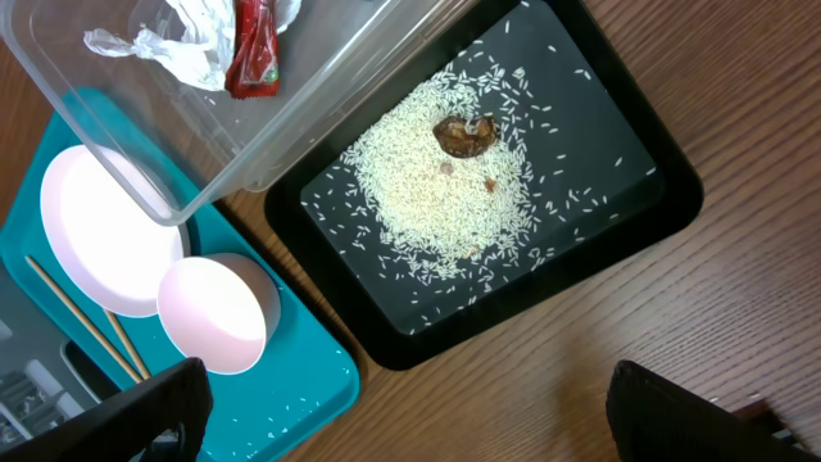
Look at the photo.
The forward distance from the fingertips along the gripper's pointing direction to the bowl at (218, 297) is 0.275 m.
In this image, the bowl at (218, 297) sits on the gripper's left.
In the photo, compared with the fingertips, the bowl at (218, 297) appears higher.
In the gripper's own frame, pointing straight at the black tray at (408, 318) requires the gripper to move down.
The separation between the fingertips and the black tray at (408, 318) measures 0.285 m.
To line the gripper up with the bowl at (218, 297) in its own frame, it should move 0.189 m to the left and 0.162 m down.
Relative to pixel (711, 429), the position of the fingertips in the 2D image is higher.
